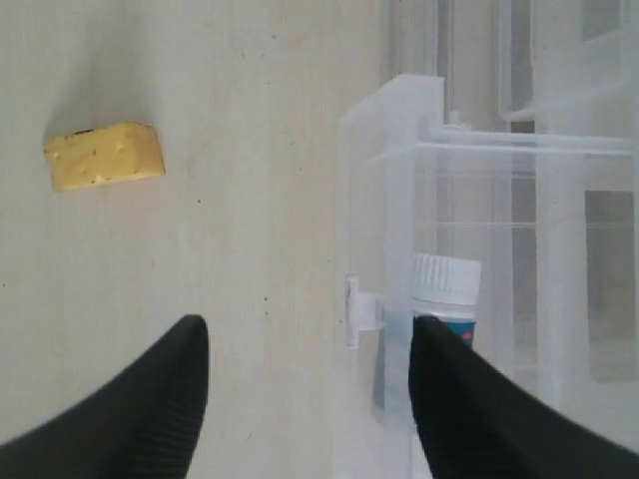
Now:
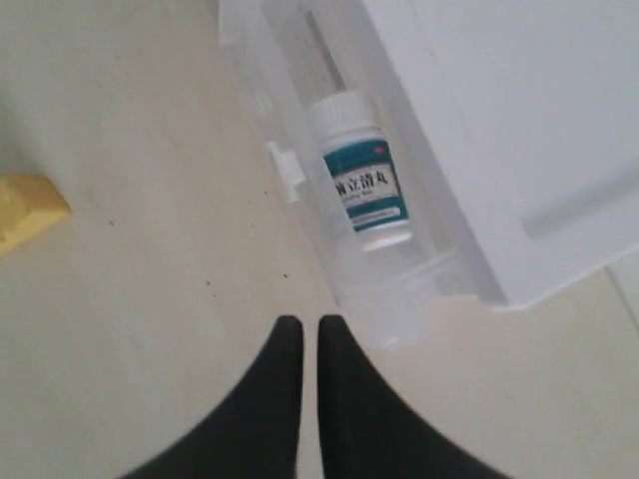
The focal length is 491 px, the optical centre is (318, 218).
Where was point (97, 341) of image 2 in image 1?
[138, 315]
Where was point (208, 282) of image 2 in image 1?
[265, 298]
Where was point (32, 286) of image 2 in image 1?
[97, 234]
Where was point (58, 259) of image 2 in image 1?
[133, 217]
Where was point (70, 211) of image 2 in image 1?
[164, 172]
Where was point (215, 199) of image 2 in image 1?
[304, 217]
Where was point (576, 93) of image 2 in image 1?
out of view
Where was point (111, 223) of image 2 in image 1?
[198, 200]
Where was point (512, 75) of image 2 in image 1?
out of view
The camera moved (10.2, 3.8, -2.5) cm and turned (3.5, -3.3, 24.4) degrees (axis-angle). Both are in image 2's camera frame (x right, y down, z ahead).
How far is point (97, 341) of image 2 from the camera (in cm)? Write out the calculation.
Match in image 1: (138, 315)
Lens distortion: small
With the camera's turn undone = (138, 315) rotated by (-3.5, 3.3, -24.4) degrees = (228, 404)
Shift in x = 228 − 97 = 131 px
Pixels from centre = 228 − 318 = -90 px
Depth = (focal length × move right − pixels from centre × move ahead) ÷ shift = (491 × 10.2 − (-90) × (-2.5)) ÷ 131 = (5008.2 − 225) ÷ 131 = 4783.2 ÷ 131 = 36.5 cm
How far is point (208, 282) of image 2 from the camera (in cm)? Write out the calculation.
Match in image 1: (265, 298)
Lens distortion: small
With the camera's turn undone = (265, 298) rotated by (-3.5, 3.3, -24.4) degrees = (337, 337)
Shift in x = 337 − 208 = 129 px
Pixels from centre = 337 − 318 = 19 px
Depth = (focal length × move right − pixels from centre × move ahead) ÷ shift = (491 × 10.2 − 19 × (-2.5)) ÷ 129 = (5008.2 − (-47.5)) ÷ 129 = 5055.7 ÷ 129 = 39.2 cm
